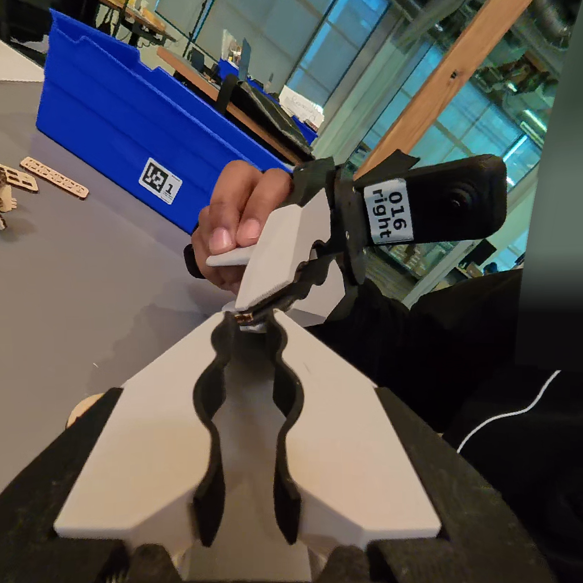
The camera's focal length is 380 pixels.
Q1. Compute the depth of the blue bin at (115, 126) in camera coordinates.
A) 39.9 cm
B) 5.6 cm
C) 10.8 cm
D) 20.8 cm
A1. A

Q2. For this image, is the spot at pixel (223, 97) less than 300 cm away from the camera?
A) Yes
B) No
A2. A

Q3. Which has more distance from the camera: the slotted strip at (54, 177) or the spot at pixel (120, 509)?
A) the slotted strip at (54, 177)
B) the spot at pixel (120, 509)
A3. A

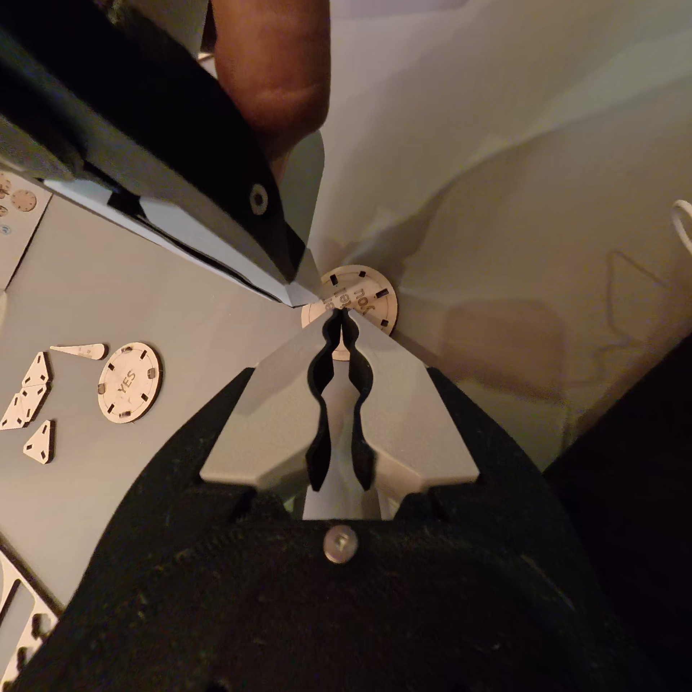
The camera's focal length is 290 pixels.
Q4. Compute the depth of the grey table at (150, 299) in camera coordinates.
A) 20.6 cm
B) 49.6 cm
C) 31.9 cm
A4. A

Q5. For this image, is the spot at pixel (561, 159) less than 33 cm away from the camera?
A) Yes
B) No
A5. A

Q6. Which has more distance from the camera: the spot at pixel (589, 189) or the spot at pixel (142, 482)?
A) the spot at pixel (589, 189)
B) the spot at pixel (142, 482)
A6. A

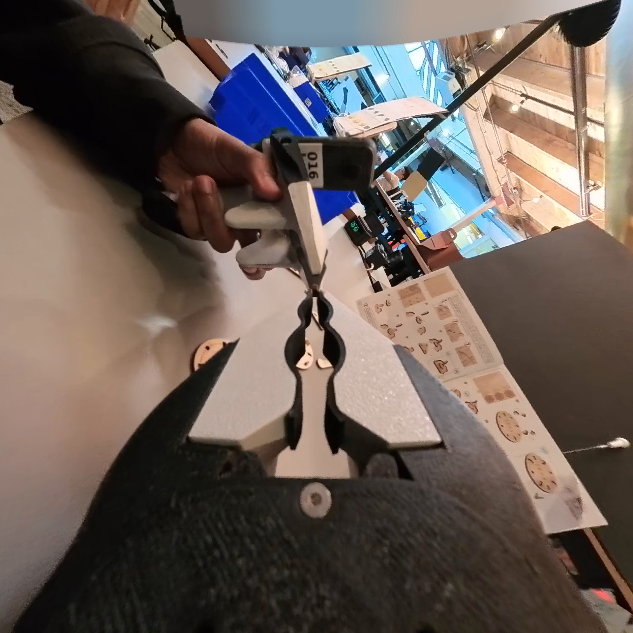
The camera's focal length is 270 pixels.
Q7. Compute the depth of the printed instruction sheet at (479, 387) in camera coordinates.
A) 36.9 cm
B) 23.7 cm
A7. A

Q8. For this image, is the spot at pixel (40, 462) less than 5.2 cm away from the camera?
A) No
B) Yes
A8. A

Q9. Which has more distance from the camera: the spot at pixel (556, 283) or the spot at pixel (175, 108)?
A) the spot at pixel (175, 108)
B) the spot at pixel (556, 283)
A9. B

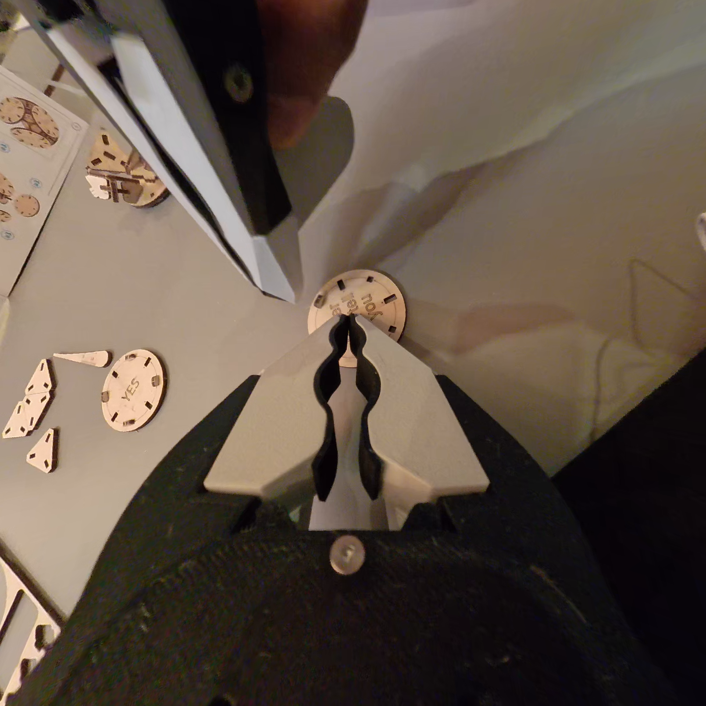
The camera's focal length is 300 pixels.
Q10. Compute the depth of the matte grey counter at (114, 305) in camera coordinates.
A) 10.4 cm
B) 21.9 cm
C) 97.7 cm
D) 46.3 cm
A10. B

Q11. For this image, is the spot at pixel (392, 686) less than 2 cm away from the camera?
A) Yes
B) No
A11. B

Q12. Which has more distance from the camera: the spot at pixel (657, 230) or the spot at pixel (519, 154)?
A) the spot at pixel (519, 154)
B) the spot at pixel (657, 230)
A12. A

